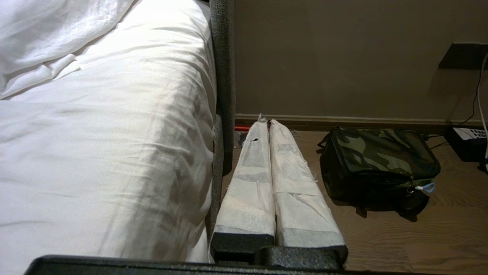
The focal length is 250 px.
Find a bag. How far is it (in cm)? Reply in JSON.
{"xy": [380, 166], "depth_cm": 74.5}
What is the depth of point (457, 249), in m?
0.738
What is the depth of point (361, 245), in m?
0.743
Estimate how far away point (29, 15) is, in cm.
32.4
